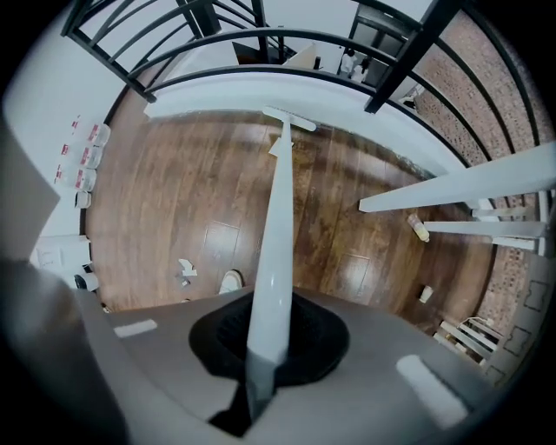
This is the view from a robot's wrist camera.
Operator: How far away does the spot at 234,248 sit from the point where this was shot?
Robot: The camera is 60.9 centimeters from the spot at 234,248.
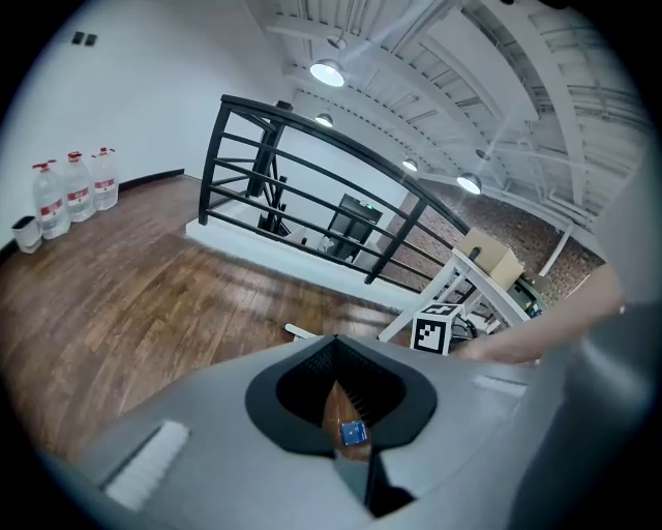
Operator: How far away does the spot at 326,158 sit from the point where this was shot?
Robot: The camera is 463.8 centimeters from the spot at 326,158.
